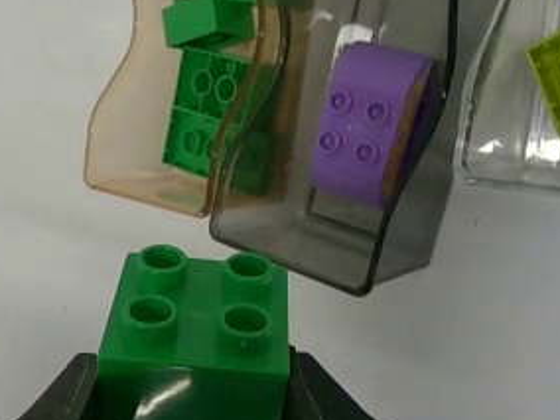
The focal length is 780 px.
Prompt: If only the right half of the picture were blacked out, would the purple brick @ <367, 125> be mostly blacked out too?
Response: yes

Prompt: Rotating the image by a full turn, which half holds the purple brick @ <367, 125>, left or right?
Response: right

